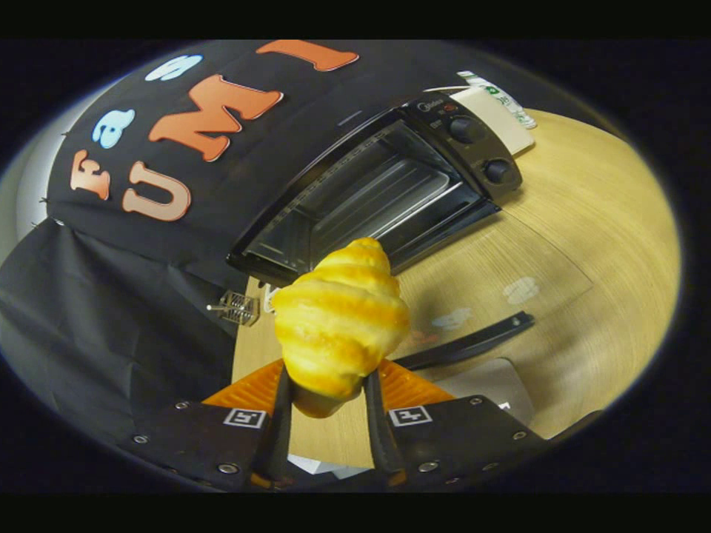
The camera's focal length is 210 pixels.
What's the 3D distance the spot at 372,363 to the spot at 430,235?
20.3 centimeters
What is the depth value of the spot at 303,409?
10.2 centimeters
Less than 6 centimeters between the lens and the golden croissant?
No
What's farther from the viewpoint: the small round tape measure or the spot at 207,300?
No small round tape measure visible
